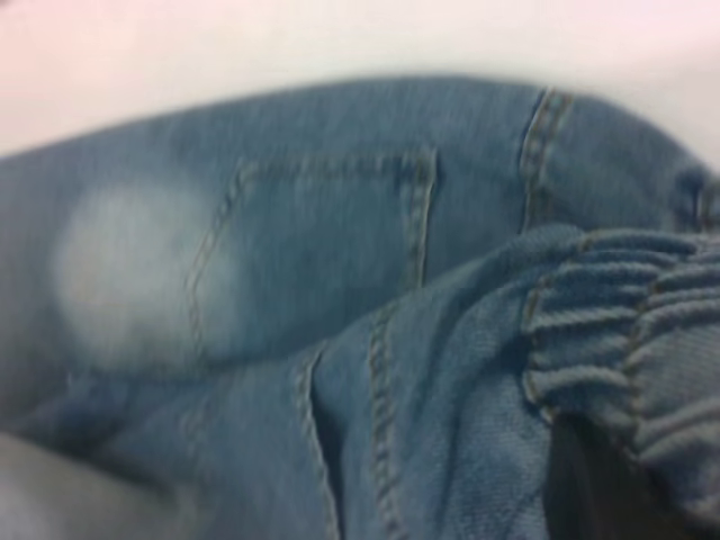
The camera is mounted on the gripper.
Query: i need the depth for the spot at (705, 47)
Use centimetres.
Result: 21.1 cm
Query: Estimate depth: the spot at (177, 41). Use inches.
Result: 14.1 in
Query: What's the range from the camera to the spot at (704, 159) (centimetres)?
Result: 20.8 cm
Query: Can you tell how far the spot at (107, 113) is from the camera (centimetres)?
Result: 38.9 cm
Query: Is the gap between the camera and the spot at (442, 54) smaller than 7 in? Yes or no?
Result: no
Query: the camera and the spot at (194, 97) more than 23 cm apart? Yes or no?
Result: yes
